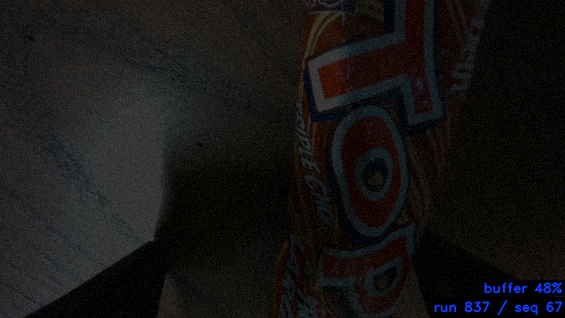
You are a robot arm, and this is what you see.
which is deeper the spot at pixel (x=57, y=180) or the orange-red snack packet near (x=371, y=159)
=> spot at pixel (x=57, y=180)
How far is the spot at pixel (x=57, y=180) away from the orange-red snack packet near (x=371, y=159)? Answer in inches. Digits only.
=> 3.6
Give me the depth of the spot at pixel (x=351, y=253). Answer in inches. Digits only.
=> 2.7
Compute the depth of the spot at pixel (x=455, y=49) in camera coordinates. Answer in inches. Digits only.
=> 2.4
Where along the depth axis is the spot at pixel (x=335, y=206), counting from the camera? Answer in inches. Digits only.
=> 2.6
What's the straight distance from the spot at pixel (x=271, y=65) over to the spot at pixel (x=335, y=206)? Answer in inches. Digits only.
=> 1.7
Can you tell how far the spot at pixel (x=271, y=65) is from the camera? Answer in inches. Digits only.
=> 3.2
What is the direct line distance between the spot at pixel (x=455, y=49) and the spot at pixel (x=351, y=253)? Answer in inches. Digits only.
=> 2.0
